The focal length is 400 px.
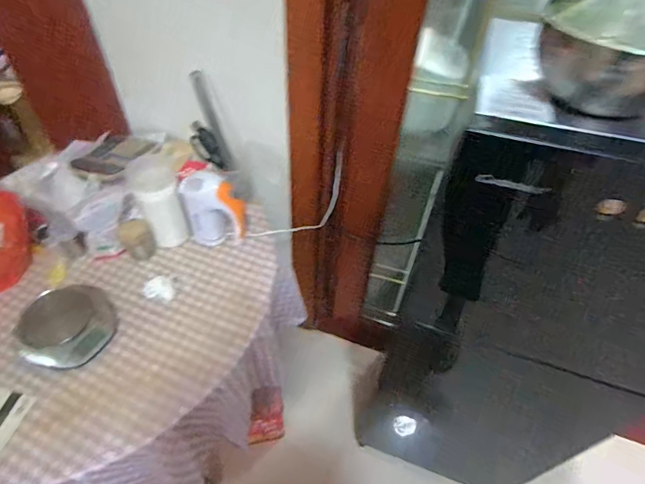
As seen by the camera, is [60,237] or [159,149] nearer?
[60,237]

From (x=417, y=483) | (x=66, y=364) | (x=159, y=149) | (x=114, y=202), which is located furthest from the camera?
(x=417, y=483)

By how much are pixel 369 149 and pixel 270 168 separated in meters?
0.261

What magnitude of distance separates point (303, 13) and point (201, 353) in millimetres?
678

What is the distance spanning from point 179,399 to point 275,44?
0.765m

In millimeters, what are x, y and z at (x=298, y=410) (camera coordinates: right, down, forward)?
(-85, 551, 1331)

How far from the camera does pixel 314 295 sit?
51.56 inches

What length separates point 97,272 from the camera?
84.7cm

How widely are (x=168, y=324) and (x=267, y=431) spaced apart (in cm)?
60.3

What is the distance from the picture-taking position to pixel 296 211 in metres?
1.082

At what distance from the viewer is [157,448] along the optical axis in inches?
25.63

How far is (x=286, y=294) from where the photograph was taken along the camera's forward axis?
3.221 ft

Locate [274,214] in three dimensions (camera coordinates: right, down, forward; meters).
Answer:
(-0.139, -0.075, 1.103)

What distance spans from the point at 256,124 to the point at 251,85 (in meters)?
0.092

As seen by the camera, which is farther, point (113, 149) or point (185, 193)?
point (113, 149)

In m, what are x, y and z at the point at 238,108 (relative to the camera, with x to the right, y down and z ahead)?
(-0.207, -0.321, 0.958)

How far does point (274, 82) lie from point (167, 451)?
2.647 ft

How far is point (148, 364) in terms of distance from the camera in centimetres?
72.1

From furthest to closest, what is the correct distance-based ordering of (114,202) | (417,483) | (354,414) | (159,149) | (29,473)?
(354,414) > (417,483) > (159,149) > (114,202) > (29,473)

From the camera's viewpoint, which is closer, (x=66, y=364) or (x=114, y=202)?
(x=66, y=364)

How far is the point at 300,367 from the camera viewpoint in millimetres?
1387

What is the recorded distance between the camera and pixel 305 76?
867 millimetres

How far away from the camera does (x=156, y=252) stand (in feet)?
2.882
